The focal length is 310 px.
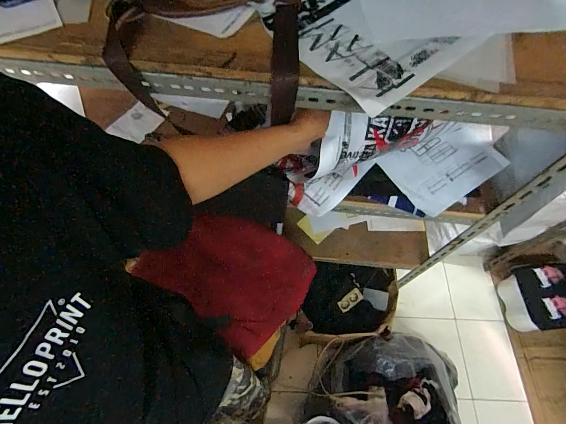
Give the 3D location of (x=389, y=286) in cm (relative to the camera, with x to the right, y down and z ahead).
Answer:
(43.9, 30.7, 128.7)

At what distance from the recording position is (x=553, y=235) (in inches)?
53.82

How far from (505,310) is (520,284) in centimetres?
13.4

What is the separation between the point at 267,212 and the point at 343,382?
0.72 m

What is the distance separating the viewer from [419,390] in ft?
3.66

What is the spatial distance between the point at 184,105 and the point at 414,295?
1.33 m

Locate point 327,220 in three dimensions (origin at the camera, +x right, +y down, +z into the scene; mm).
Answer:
(163, 31, 1151)

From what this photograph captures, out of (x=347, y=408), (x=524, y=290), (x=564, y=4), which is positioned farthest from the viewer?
(x=524, y=290)

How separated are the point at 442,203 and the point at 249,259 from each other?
19.38 inches

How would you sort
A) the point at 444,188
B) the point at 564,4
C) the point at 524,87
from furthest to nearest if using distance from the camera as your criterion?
the point at 444,188 > the point at 564,4 > the point at 524,87

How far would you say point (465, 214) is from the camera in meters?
0.76

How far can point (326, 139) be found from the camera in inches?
24.07

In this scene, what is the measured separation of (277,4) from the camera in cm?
53.8

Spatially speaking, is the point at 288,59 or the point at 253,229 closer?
the point at 288,59

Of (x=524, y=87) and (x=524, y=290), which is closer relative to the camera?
(x=524, y=87)

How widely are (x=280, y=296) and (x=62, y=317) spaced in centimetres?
65.5

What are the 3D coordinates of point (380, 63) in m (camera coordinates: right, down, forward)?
(0.147, -0.225, 0.473)

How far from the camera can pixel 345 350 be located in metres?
1.20

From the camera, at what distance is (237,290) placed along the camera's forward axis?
77.1 cm

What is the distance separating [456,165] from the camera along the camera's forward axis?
2.641 ft

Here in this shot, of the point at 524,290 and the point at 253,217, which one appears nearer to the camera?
the point at 253,217

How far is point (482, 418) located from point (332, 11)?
1.55 meters

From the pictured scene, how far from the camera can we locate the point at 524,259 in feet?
4.64
